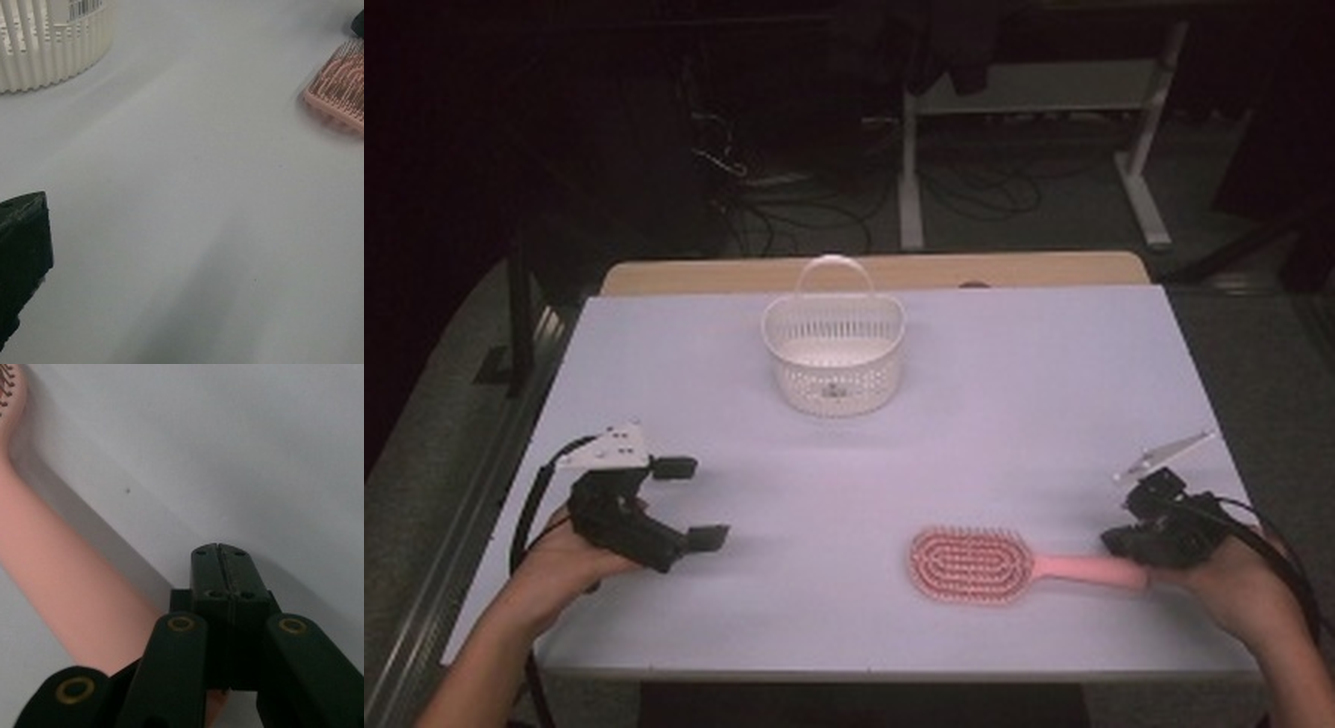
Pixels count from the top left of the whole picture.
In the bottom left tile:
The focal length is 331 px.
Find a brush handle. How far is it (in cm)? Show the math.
Position in the image: (52, 569)
Opposite edges: (20, 587), (78, 534)
Span in pixels = √((78 − 20)² + (587 − 534)²) = 79 px
Actual span ≈ 2.4 cm
Depth = focal length × actual span / span in pixels = 331 × 2.4 / 79 = 10.1 cm
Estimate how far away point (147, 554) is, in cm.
11.3
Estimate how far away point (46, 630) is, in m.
0.11
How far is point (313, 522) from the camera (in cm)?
11.1
